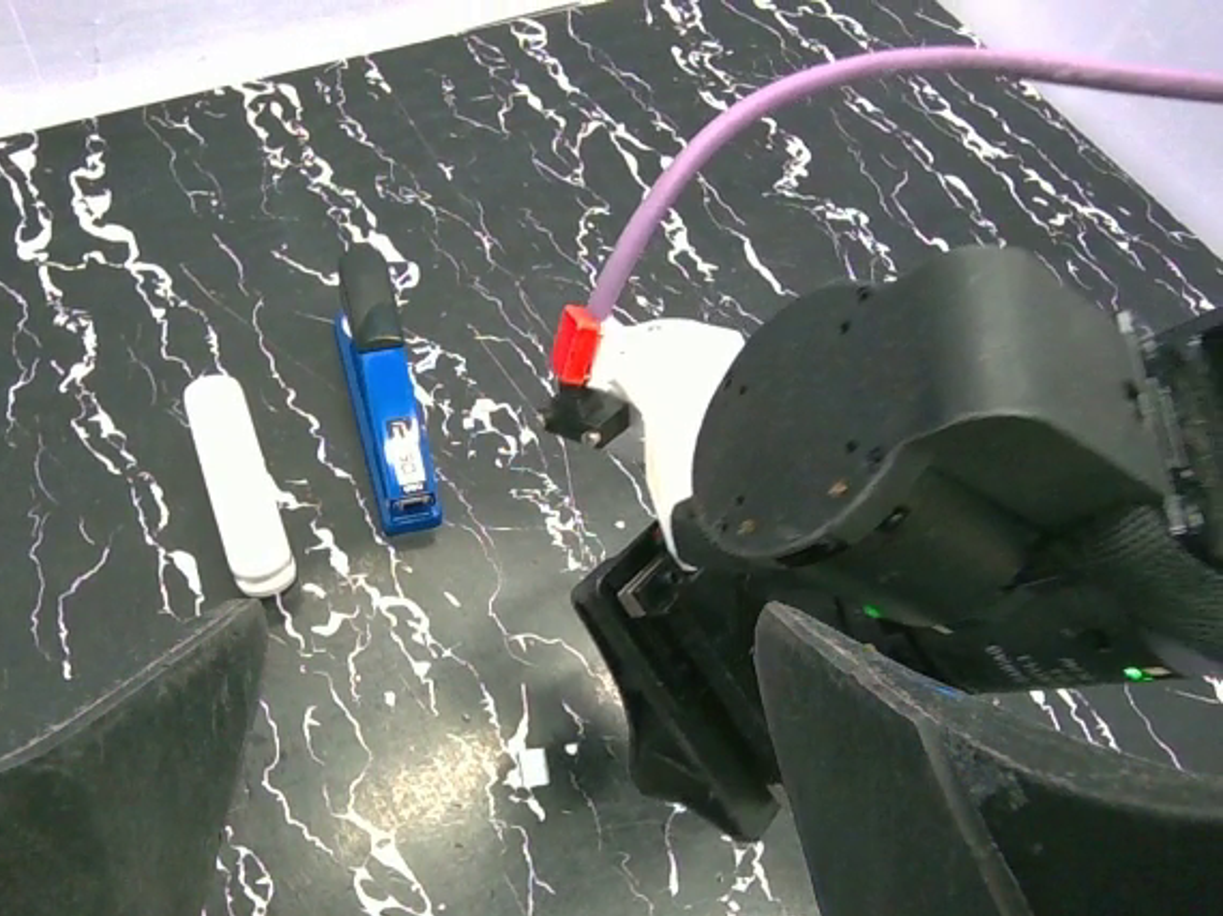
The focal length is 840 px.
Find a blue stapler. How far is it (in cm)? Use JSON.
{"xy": [372, 344], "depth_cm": 43.7}
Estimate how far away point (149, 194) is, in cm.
53.0
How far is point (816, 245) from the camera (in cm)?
58.1
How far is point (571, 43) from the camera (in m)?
0.65
